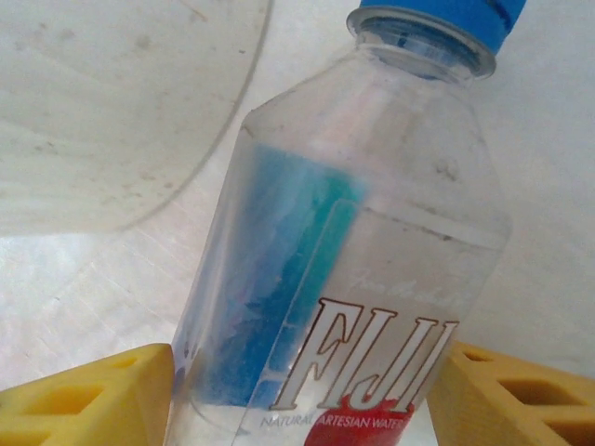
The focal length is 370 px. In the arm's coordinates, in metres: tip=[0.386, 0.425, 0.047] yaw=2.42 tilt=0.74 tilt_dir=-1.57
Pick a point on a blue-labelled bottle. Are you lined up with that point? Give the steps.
Blue-labelled bottle: pixel (360, 229)
Where the gripper would land, going straight down: (299, 361)
Gap right in the image ≈ 0.027 m
Gap up in the image ≈ 0.031 m
Image right, in the arm's axes = (cos(yaw), sin(yaw)) = (cos(2.42), sin(2.42)) = (-0.751, 0.661)
Image up, in the arm's axes = (-sin(yaw), cos(yaw)) = (-0.661, -0.751)
Move = gap right × image right + gap up × image up = 0.027 × (-0.751, 0.661) + 0.031 × (-0.661, -0.751) = (-0.041, -0.005) m
Target = tip + move = (0.386, 0.425) + (-0.041, -0.005) = (0.345, 0.420) m
Distance to move = √((-0.041)² + (-0.005)²) = 0.041 m
Lined up (within 0.02 m)? 0.041 ≥ 0.02, so no
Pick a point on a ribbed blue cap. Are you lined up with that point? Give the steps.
Ribbed blue cap: pixel (488, 19)
Where the gripper would land, going straight down: (299, 361)
Gap right in the image ≈ 0.046 m
Gap up in the image ≈ 0.070 m
Image right, in the arm's axes = (cos(yaw), sin(yaw)) = (cos(2.42), sin(2.42)) = (-0.751, 0.661)
Image up, in the arm's axes = (-sin(yaw), cos(yaw)) = (-0.661, -0.751)
Move = gap right × image right + gap up × image up = 0.046 × (-0.751, 0.661) + 0.070 × (-0.661, -0.751) = (-0.081, -0.022) m
Target = tip + move = (0.386, 0.425) + (-0.081, -0.022) = (0.305, 0.403) m
Distance to move = √((-0.081)² + (-0.022)²) = 0.084 m
Lined up (within 0.02 m)? 0.084 ≥ 0.02, so no
